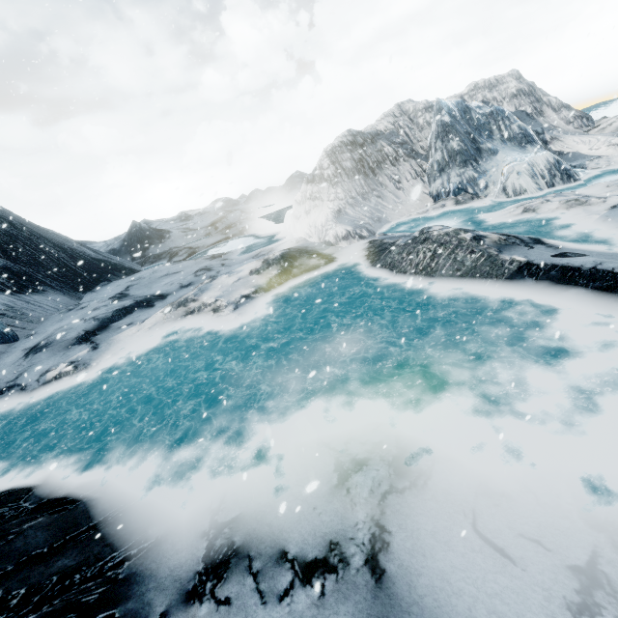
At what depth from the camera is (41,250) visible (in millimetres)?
21922

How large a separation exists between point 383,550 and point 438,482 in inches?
44.9

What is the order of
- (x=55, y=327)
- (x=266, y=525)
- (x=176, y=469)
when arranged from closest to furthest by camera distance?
(x=266, y=525) → (x=176, y=469) → (x=55, y=327)

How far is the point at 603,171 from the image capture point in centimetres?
1398

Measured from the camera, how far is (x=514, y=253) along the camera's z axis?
8422mm

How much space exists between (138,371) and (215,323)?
9.44ft

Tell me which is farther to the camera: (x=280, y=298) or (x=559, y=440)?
(x=280, y=298)

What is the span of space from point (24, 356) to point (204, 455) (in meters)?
12.3

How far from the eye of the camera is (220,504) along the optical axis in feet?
15.3

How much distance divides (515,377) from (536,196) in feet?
39.7

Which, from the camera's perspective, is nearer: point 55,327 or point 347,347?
point 347,347

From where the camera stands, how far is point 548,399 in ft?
15.8

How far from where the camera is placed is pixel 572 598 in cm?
276

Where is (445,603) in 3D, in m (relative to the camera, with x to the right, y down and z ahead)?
(1.30, 2.79, 2.93)

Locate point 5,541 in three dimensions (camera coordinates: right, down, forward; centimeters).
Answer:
(-455, 348, 462)

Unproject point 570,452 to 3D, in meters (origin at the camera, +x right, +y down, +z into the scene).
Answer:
(3.39, 1.86, 4.02)

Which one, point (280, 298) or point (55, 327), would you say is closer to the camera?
point (280, 298)

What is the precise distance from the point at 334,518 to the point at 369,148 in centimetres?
2051

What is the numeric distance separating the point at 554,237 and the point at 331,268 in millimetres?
7511

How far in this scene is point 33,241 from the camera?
22.0 meters

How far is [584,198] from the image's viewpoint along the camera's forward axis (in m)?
10.8

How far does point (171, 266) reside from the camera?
74.1 ft

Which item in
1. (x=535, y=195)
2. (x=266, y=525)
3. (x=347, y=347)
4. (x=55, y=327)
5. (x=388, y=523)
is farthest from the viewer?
(x=55, y=327)
